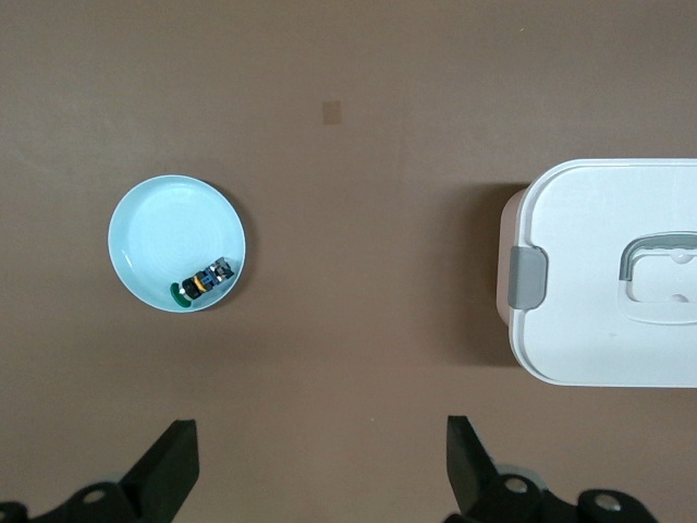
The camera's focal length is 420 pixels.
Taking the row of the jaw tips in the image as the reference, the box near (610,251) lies above it.
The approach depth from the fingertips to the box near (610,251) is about 0.27 meters.
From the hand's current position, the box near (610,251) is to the right.
